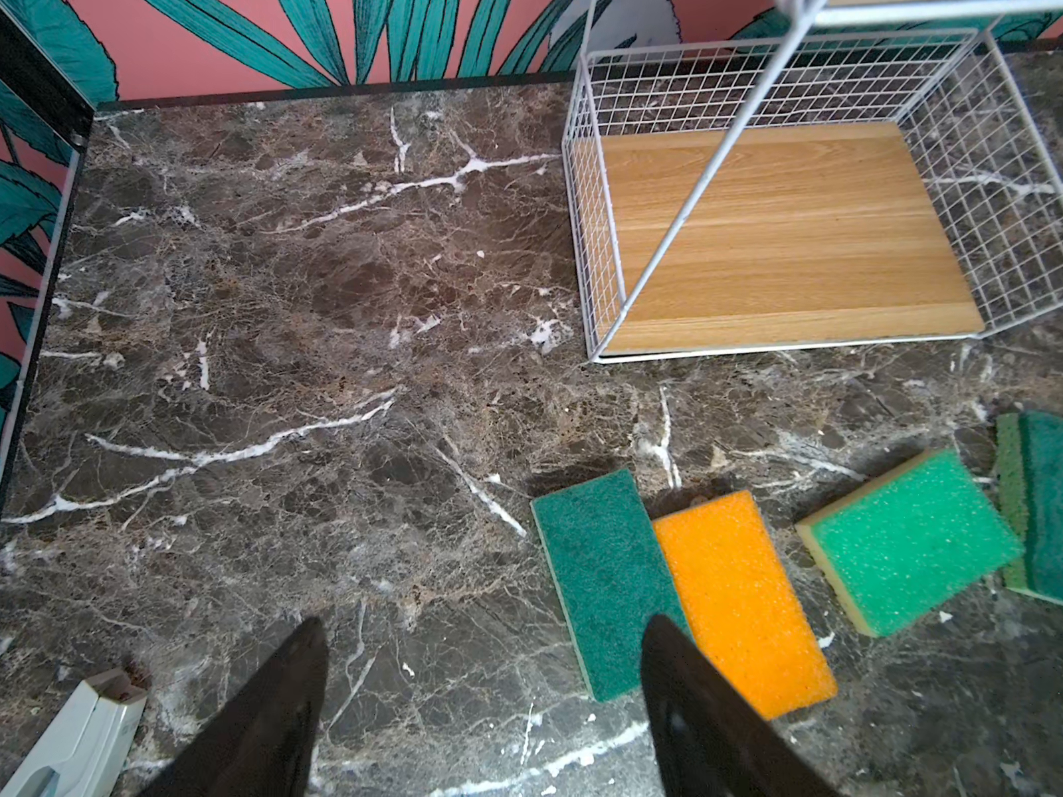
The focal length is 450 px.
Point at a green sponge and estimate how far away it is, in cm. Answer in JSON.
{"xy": [615, 585], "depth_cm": 28.1}
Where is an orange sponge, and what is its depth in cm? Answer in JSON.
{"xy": [753, 635], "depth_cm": 27.3}
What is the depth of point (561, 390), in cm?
34.1
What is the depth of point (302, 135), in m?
0.415
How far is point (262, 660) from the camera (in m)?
0.290
